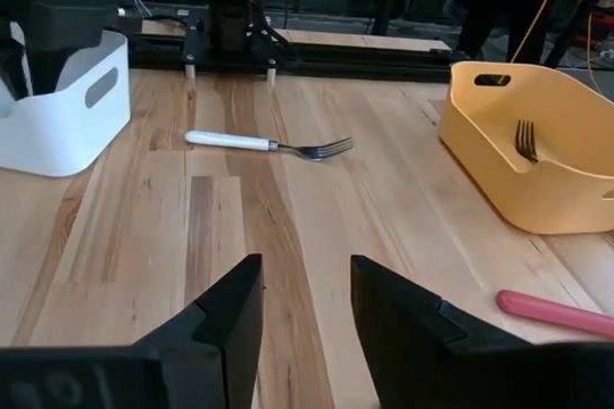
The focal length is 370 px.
In the direction the gripper is pointing, would moving 130mm leave the fingertips short of the white handle? yes
to avoid bumping into the white handle, should the gripper go left or right? right
Would advancing the gripper 300mm along its pointing direction leave the fingertips short of the point level with the yellow bin near (563, 194)? no
Should the yellow bin near (563, 194) be slid right or left to be centred horizontally, assuming the camera doesn't move? left
